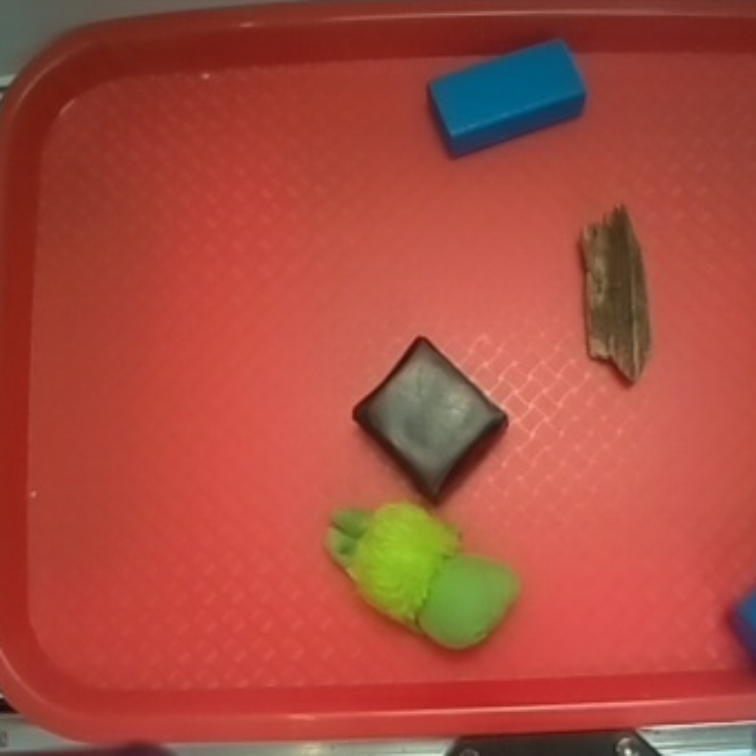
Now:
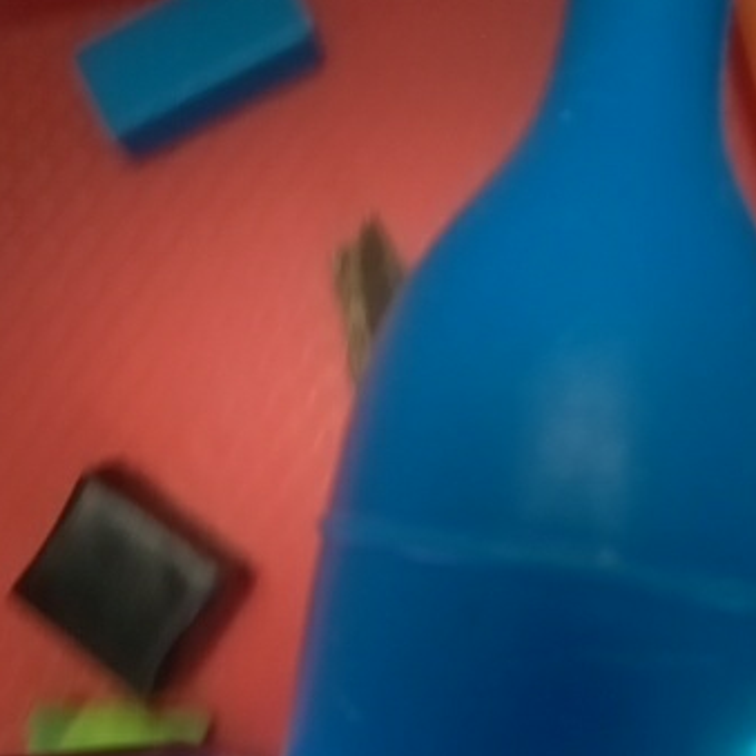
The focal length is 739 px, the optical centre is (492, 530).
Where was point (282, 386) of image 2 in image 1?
[536, 310]
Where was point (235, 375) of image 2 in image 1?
[506, 299]
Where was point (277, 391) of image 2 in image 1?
[532, 312]
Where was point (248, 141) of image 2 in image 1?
[530, 155]
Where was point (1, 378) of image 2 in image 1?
[346, 279]
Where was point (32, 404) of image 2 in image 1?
[365, 299]
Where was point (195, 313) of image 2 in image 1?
[484, 256]
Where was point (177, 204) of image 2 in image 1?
[480, 187]
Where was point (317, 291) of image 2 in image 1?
[565, 253]
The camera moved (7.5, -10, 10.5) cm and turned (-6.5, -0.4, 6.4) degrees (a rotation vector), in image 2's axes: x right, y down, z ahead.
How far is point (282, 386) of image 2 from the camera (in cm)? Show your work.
Match in image 1: (536, 310)
Lens distortion: small
Corrected for the turn = (536, 310) rotated by (6.5, 0.4, -6.4) degrees = (512, 211)
Shift in x = 512 - 282 = 230 px
Pixels from centre = 512 - 492 = 20 px
Depth = (focal length · move right - pixels from centre · move ahead) / shift = (739 · 7.5 - 20 · 10.5) / 230 = (5542.5 - 210) / 230 = 5332.5 / 230 = 23.2 cm
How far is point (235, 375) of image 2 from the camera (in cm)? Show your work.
Match in image 1: (506, 299)
Lens distortion: small
Corrected for the turn = (506, 299) rotated by (6.5, 0.4, -6.4) degrees = (480, 203)
Shift in x = 480 - 235 = 245 px
Pixels from centre = 480 - 492 = -12 px
Depth = (focal length · move right - pixels from centre · move ahead) / shift = (739 · 7.5 - (-12) · 10.5) / 245 = (5542.5 - (-126)) / 245 = 5668.5 / 245 = 23.1 cm
